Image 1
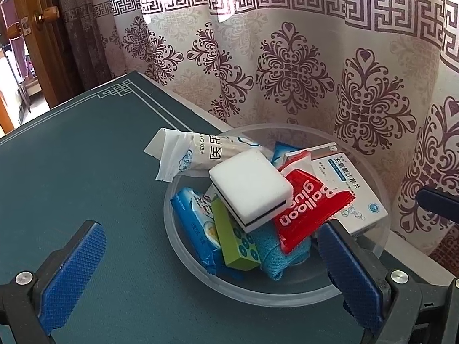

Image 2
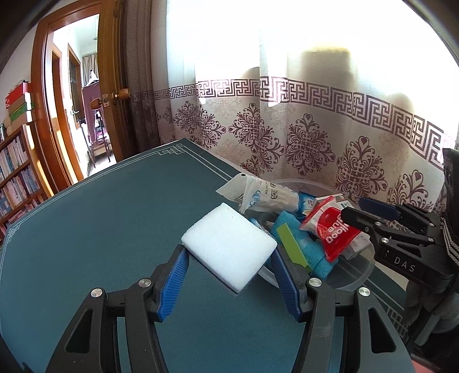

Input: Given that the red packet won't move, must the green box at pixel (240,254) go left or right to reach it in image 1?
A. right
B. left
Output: A
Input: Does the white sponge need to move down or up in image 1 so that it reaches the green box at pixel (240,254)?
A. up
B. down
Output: B
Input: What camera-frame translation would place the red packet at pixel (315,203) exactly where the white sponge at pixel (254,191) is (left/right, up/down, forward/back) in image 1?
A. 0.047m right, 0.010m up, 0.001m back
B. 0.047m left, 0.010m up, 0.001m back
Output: B
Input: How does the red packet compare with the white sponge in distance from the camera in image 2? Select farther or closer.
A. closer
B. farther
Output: B
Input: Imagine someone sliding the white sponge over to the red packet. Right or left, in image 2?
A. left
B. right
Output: B
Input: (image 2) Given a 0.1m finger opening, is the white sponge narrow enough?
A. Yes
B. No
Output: A
